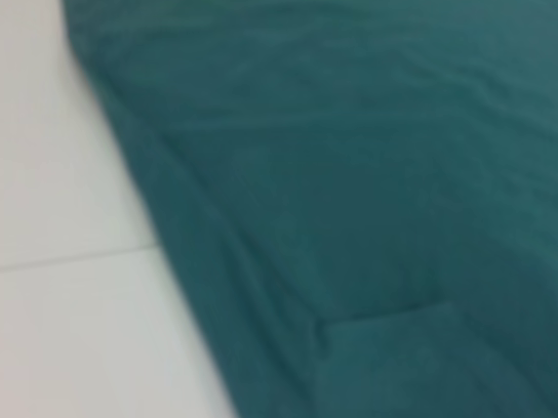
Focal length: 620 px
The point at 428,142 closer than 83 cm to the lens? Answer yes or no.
yes
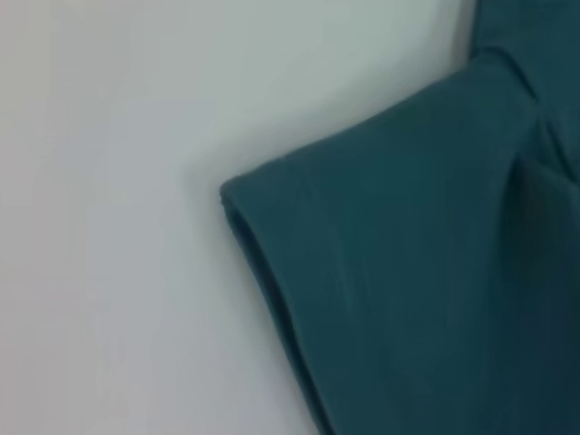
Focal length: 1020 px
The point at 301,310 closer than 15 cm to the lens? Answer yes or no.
no
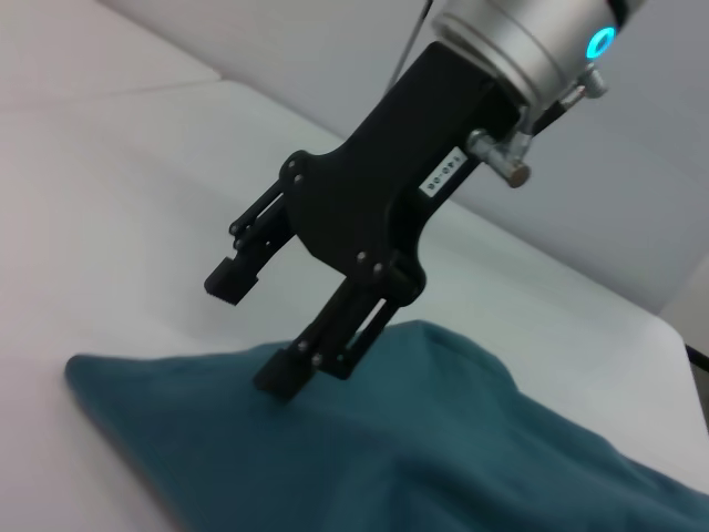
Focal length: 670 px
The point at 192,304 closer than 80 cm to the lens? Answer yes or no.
yes
